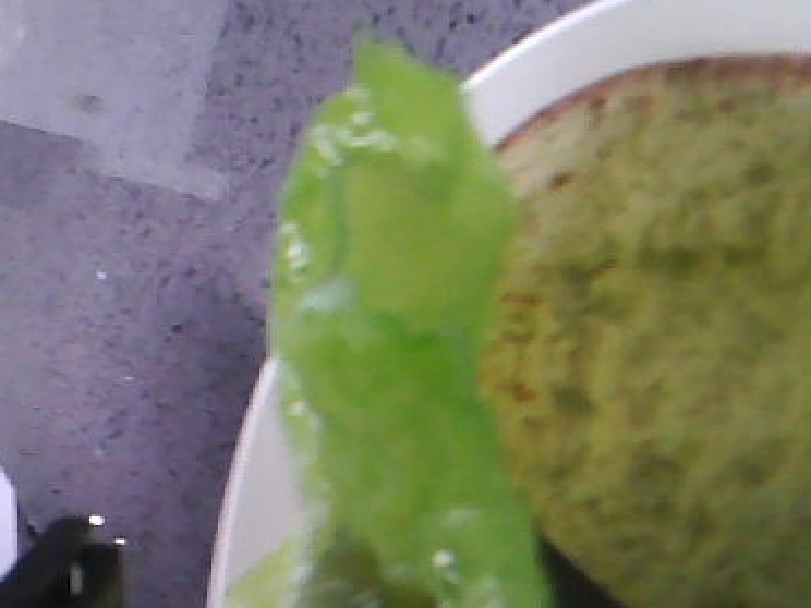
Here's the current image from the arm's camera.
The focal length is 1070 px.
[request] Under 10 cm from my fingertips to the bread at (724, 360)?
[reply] Yes
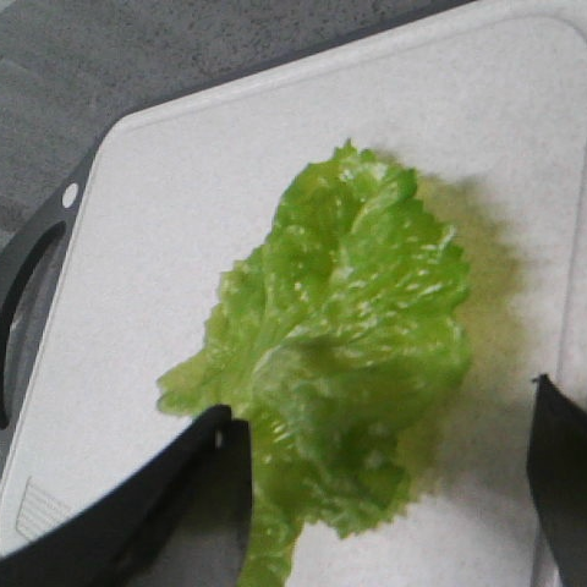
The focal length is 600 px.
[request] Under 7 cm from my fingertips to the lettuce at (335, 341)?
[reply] Yes
